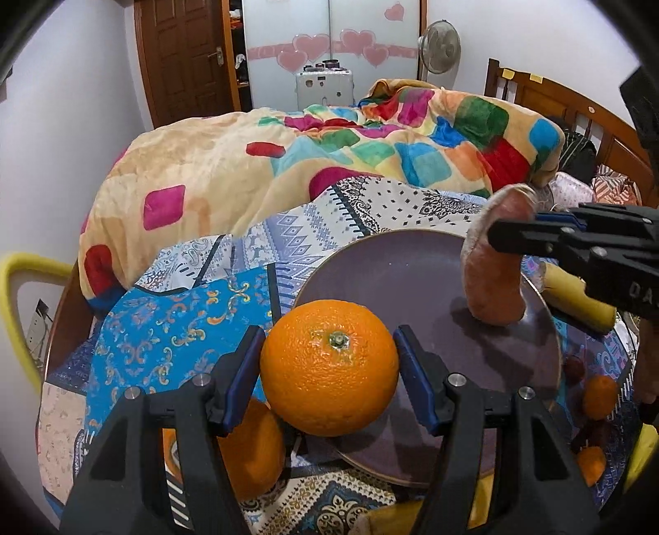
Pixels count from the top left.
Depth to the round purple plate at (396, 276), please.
197 millimetres

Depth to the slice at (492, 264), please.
126 millimetres

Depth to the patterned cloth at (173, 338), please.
168 millimetres

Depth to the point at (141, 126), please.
1623 millimetres

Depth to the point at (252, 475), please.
77 millimetres

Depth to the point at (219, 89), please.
1735 millimetres

